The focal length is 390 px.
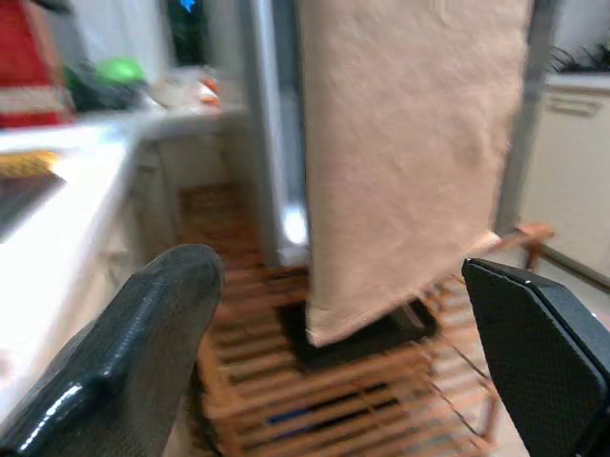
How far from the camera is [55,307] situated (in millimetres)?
293

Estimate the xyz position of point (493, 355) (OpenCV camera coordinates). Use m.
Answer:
(0.042, 0.029, 0.088)

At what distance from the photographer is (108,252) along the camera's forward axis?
1.538 ft

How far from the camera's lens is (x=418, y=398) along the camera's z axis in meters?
0.872

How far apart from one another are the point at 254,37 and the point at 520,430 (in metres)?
0.376

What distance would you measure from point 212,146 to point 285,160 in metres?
0.531

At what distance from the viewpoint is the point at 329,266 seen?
0.405 m

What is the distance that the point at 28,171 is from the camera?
1.594ft

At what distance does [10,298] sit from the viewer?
245 millimetres

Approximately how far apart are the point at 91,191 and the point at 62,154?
13.4cm

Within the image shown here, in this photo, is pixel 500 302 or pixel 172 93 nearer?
pixel 500 302

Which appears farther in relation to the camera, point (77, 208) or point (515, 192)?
point (515, 192)

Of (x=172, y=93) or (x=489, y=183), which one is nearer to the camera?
(x=489, y=183)

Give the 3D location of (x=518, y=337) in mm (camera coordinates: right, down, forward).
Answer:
(42, 22, 78)

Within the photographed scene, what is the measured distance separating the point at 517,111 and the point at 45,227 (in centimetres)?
54.7

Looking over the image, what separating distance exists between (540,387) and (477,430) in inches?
38.18

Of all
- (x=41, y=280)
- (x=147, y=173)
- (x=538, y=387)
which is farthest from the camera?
(x=147, y=173)

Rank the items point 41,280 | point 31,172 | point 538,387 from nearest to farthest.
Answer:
point 538,387, point 41,280, point 31,172

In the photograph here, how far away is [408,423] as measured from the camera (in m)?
0.824

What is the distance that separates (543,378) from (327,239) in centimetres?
32.4

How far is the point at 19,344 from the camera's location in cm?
23.7

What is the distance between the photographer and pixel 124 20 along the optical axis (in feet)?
3.425

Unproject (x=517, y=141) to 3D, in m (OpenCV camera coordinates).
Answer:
(0.276, -0.117, 0.509)
